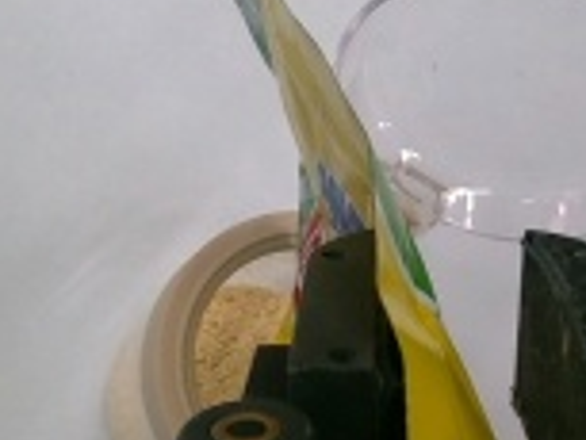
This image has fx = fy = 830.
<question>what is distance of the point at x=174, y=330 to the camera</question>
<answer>19.8 centimetres</answer>
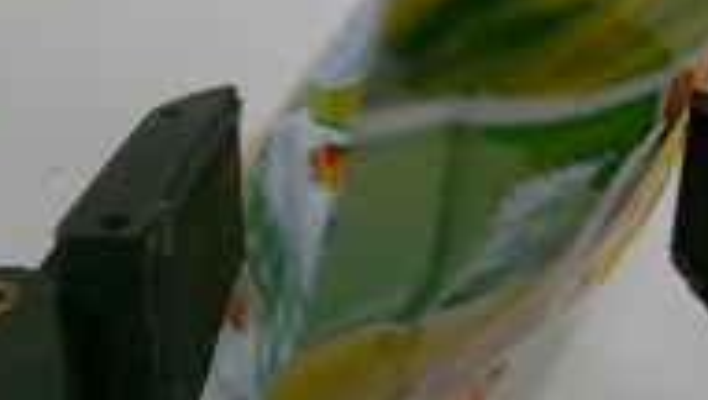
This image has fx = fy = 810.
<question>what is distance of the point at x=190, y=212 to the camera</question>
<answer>8.3 centimetres</answer>
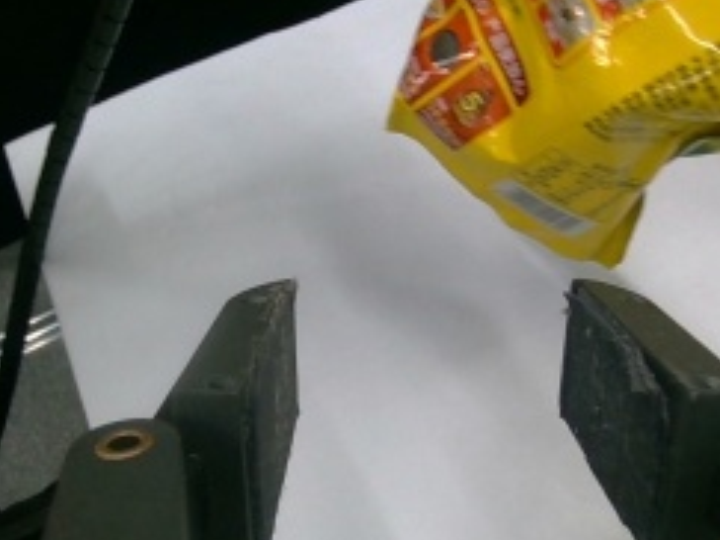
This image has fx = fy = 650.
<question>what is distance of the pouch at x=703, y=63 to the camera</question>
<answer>14.6 centimetres</answer>
